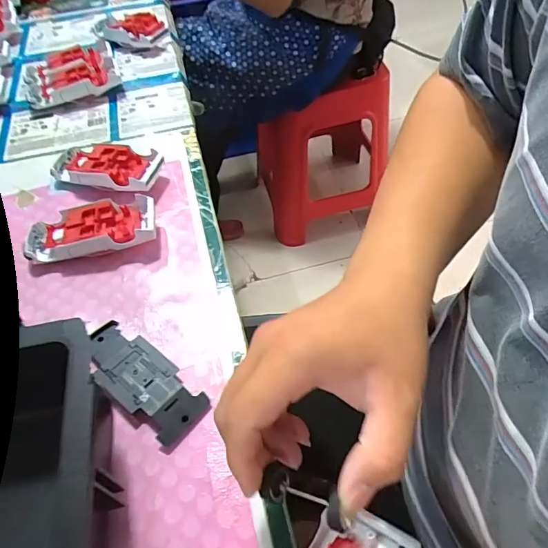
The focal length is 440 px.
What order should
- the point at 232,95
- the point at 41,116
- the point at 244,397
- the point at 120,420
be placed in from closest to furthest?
the point at 244,397, the point at 120,420, the point at 41,116, the point at 232,95

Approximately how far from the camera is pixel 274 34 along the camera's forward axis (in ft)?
2.918

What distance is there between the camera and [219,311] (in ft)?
1.309

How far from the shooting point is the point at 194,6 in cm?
112.4

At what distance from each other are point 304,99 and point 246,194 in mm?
508

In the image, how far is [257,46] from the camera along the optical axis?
900 millimetres

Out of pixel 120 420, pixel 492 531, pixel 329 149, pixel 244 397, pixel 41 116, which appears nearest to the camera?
pixel 244 397

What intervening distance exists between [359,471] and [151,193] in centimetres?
38.4

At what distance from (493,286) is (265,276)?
105.0 cm

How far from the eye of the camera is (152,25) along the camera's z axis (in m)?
0.647

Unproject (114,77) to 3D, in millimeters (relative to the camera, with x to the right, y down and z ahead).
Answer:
(-216, -265, 591)

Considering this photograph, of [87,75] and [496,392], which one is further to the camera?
[87,75]

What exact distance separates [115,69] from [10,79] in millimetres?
166

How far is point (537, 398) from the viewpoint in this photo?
0.236 meters

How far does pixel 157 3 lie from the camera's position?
772 millimetres

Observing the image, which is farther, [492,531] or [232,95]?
[232,95]

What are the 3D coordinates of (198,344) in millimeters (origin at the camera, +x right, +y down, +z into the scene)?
(-66, 62, 381)

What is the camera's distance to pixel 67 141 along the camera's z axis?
552 mm

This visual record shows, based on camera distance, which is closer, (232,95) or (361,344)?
(361,344)

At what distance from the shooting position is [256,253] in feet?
4.390

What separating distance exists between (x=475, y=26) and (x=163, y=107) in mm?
410

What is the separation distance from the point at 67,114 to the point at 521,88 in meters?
0.537

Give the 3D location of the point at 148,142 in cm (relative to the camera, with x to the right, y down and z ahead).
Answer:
(-15.7, -16.5, 54.8)
